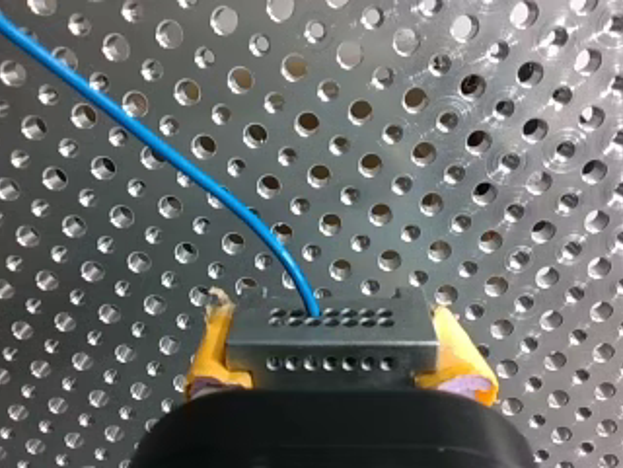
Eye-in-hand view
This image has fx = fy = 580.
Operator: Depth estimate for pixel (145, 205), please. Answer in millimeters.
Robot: Approximately 232 millimeters.
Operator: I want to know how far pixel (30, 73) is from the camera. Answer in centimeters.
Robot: Around 21.6 centimeters.
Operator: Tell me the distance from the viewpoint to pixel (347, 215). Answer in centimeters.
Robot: 22.9 centimeters or so.
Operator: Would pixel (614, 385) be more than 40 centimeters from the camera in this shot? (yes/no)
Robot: no
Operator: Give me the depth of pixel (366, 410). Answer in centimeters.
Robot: I'd estimate 8.2 centimeters.
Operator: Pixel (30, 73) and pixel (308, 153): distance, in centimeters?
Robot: It's about 10.4 centimeters.
